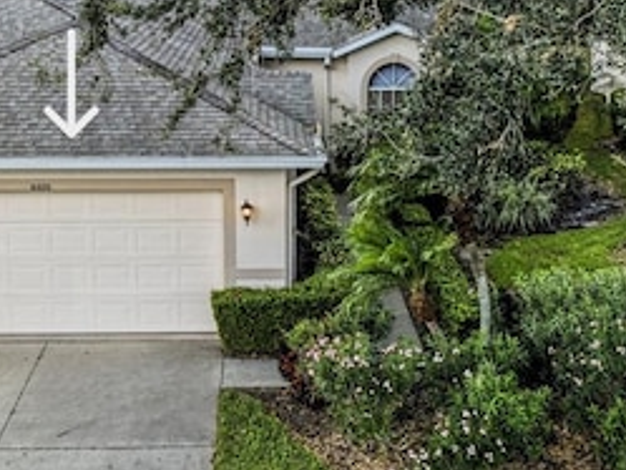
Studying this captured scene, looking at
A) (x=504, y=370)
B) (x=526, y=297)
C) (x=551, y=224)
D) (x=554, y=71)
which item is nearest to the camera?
(x=554, y=71)

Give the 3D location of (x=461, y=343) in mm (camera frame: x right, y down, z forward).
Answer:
(1548, 1107, 10193)

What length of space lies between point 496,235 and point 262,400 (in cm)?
727

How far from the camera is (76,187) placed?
36.4 feet

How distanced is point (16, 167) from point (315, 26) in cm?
1129

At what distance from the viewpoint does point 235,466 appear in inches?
336

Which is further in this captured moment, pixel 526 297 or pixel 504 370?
pixel 526 297

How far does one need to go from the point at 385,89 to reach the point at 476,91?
12382mm

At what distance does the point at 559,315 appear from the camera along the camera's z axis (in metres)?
9.41

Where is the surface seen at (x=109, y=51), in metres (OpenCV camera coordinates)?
(-2.70, -2.43, 12.27)

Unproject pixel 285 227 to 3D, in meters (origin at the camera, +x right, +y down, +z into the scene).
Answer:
(-0.33, -0.11, 11.25)

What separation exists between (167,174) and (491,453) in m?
4.96

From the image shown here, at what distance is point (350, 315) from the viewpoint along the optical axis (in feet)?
33.1

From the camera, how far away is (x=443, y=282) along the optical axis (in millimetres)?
11838

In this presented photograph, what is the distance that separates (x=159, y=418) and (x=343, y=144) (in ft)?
11.4

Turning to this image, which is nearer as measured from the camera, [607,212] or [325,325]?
[325,325]

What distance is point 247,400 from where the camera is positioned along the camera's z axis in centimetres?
983

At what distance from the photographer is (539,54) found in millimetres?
7149

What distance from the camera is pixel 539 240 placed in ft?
52.0

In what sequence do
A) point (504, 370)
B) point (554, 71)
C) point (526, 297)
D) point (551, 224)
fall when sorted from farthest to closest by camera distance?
point (551, 224) → point (526, 297) → point (504, 370) → point (554, 71)

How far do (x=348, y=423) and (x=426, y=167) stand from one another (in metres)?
2.48

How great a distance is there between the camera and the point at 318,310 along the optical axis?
1099 cm

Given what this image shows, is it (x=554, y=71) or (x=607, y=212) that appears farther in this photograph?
(x=607, y=212)
